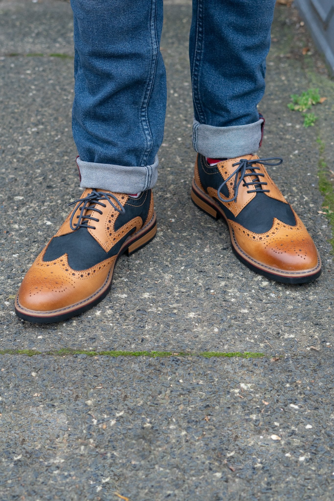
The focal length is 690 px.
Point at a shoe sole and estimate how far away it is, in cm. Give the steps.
Position in the image: (101, 291)
Edges: (32, 322), (156, 228)
Apparent size = √((156 - 32)² + (322 - 228)²) = 156 px
Real size ≈ 24.4 cm
Depth = focal length · real size / apparent size = 690 · 24.4 / 156 = 107.9 cm
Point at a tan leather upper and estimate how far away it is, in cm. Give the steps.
Position in the image: (67, 279)
Edges: (29, 309), (149, 192)
Apparent size = √((149 - 29)² + (309 - 192)²) = 168 px
Real size ≈ 25.9 cm
Depth = focal length · real size / apparent size = 690 · 25.9 / 168 = 106.4 cm
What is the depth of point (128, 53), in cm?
99.7
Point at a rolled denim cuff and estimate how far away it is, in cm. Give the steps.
Position in the image: (117, 176)
Edges: (79, 174), (156, 178)
Apparent size = √((156 - 79)² + (178 - 174)²) = 77 px
Real size ≈ 12.3 cm
Depth = focal length · real size / apparent size = 690 · 12.3 / 77 = 110.2 cm
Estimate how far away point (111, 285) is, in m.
1.135
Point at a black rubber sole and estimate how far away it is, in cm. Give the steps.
Position in the image: (90, 303)
Edges: (33, 323), (155, 235)
Apparent size = √((155 - 33)² + (323 - 235)²) = 150 px
Real size ≈ 22.9 cm
Depth = focal length · real size / apparent size = 690 · 22.9 / 150 = 105.3 cm
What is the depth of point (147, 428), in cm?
94.1
